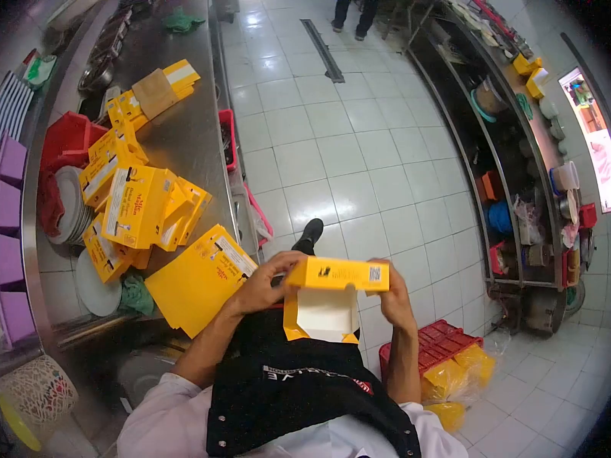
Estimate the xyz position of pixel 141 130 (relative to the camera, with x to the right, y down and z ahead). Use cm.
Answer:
(-59.9, -37.2, 65.8)

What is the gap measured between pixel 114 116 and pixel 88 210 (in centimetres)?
35.6

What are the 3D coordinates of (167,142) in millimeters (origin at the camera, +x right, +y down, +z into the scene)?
(-451, -291, 643)

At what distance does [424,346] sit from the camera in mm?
1196

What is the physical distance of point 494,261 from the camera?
1.44 metres

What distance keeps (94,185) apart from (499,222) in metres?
2.30

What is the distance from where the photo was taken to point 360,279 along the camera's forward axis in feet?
1.25

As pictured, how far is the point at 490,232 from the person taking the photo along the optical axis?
1.47 metres

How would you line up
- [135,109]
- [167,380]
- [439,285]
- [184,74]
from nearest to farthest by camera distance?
[167,380] < [135,109] < [184,74] < [439,285]

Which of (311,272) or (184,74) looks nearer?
(311,272)

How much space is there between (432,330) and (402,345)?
4.503 ft

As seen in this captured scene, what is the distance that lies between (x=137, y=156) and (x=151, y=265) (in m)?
0.32

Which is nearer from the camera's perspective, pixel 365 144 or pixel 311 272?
pixel 311 272

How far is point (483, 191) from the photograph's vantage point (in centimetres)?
146.2

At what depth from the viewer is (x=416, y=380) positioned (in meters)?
0.36

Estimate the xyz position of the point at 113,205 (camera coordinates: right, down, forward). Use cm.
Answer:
(-36.5, -4.8, 33.7)

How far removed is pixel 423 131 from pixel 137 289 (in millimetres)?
2020

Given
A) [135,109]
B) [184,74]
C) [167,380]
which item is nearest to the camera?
[167,380]

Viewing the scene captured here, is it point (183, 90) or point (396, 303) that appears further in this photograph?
point (183, 90)

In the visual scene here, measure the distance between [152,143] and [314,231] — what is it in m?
1.02

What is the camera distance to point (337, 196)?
1504 mm

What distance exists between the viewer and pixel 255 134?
147.2cm

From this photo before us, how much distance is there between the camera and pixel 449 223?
1563mm
